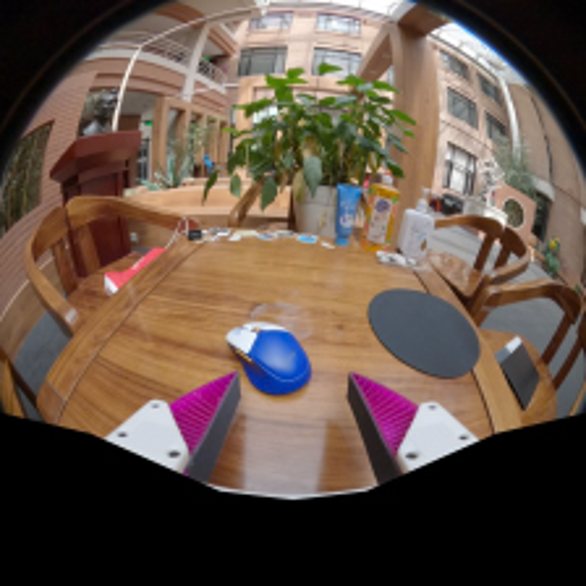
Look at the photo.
distance camera the surface at <207, 323>
[A] 20.1 cm [B] 29.3 cm [C] 13.8 cm [D] 9.4 cm
Answer: [B]
Estimate the distance between the camera and the surface at <404, 252>.
[A] 33.2 cm [B] 56.3 cm
Answer: [B]
Can you tell how far the surface at <244, 105> is from the camera?
[A] 145.5 cm [B] 82.1 cm
Answer: [B]
